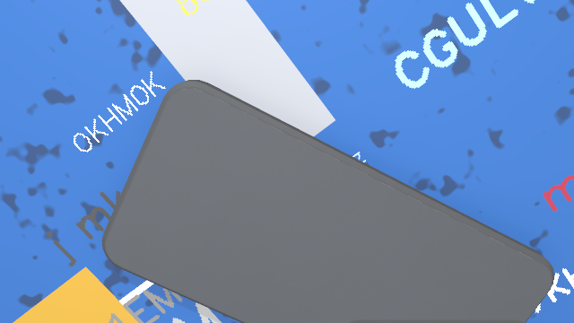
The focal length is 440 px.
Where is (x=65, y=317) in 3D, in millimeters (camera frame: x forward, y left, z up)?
(161, 80, -57)

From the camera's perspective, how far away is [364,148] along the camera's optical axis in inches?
5.70

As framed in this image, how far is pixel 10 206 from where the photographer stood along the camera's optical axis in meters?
0.150

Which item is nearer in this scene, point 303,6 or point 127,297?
point 303,6

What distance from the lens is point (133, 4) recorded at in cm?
13.4

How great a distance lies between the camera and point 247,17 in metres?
0.134

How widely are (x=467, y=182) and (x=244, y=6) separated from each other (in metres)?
0.092

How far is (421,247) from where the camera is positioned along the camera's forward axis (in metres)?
0.145

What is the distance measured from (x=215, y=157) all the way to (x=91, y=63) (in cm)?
4.9

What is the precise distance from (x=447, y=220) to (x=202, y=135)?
0.082 metres

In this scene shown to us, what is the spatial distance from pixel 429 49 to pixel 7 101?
0.440 ft

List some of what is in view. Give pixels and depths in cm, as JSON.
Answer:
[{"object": "phone", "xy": [303, 228], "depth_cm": 14.3}]

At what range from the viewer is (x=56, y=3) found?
13.4 cm

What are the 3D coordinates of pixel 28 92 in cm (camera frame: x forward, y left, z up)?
(14.0, 8.2, 2.2)

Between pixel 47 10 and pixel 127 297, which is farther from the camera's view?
pixel 127 297

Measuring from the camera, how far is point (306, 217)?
142 mm

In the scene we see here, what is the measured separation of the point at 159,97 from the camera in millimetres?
141
